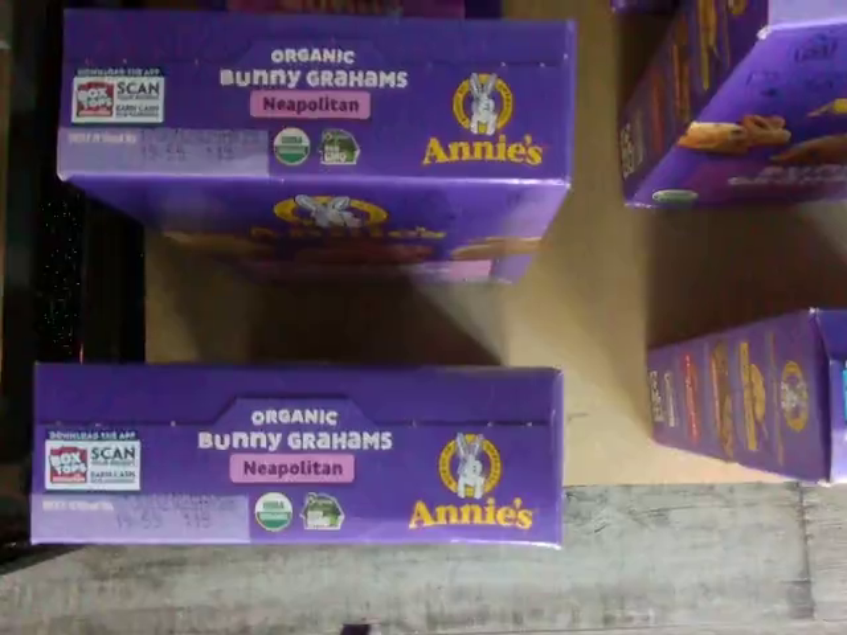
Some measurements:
**Question:** Is the purple box at (x=175, y=455) small enough across to fit a 19mm opening?
**Answer:** No.

**Question:** Give me the range from the camera to the purple box at (x=175, y=455). No need to be exact.
**Answer:** I'd estimate 204mm.

**Question:** Please, the length of the purple box at (x=175, y=455)? No need to be exact.
**Answer:** 135mm.

